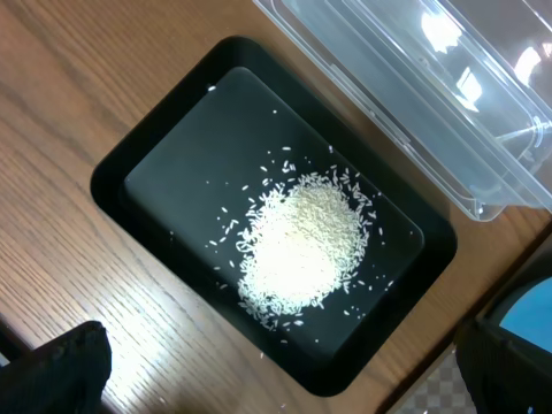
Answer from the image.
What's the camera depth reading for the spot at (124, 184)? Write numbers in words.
thirty-four centimetres
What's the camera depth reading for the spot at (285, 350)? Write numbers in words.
thirty-four centimetres
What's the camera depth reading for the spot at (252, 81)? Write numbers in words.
thirty-five centimetres
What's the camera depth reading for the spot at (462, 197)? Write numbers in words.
thirty-six centimetres
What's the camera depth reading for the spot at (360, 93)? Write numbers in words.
thirty-six centimetres
